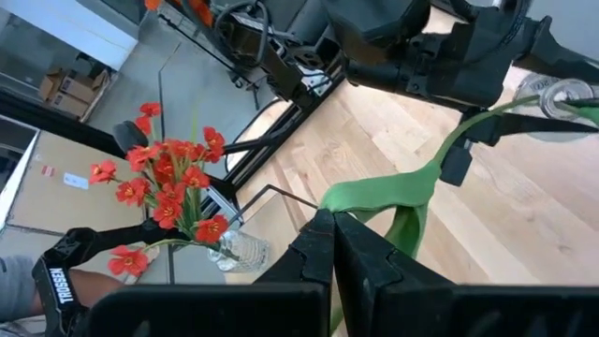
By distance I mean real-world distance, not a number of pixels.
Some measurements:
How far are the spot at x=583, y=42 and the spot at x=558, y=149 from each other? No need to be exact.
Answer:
It's about 19cm.
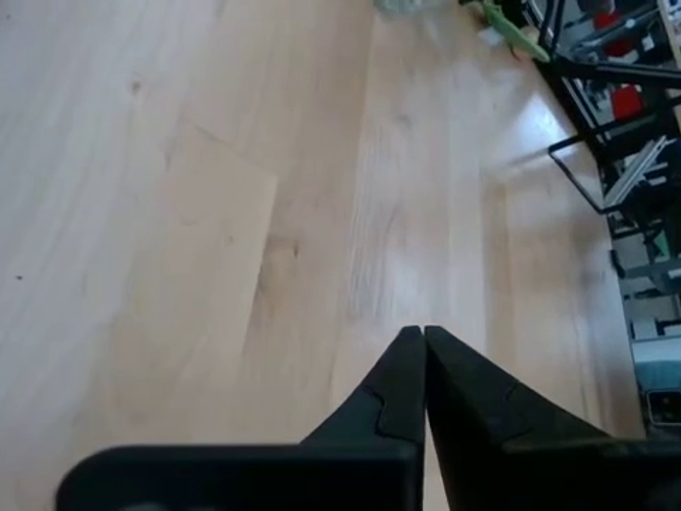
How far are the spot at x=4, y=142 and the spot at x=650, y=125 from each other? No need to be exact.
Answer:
It's about 84cm.
